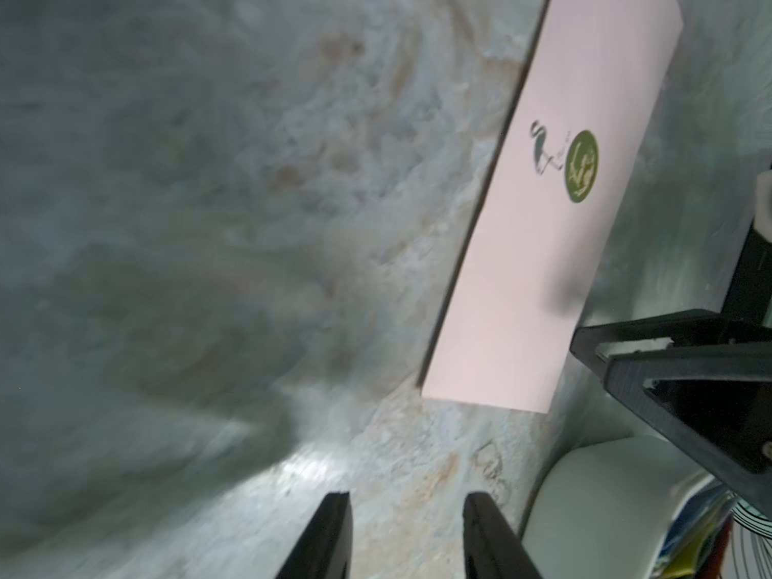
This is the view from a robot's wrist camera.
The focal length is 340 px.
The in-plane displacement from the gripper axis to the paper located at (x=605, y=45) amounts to 91mm right and 119mm up.
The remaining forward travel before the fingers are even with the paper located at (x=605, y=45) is 129mm.
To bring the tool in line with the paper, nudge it right.
